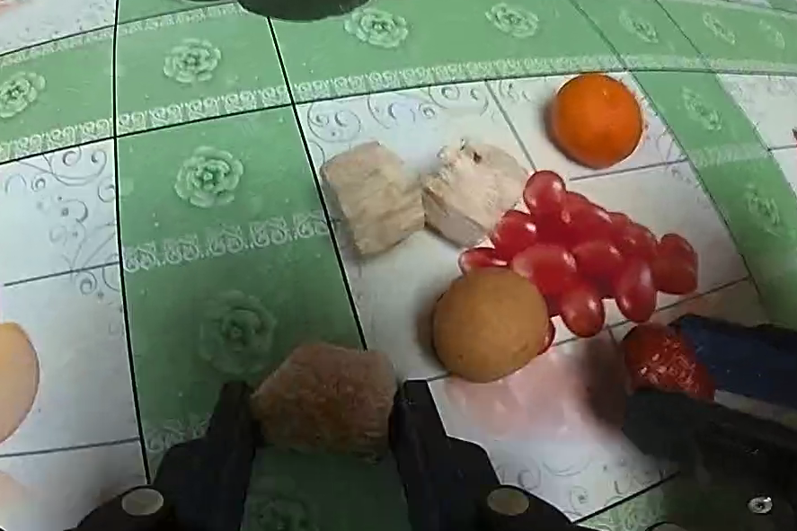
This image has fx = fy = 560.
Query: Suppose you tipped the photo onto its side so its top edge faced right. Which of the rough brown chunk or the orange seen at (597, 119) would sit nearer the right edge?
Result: the orange
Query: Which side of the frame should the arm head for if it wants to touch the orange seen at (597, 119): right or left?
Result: right
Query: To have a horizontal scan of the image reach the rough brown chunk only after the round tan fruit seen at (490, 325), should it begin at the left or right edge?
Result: right
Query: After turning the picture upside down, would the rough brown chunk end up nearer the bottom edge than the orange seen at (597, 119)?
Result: no
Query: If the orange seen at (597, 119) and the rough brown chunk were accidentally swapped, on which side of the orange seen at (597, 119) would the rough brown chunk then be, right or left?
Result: right
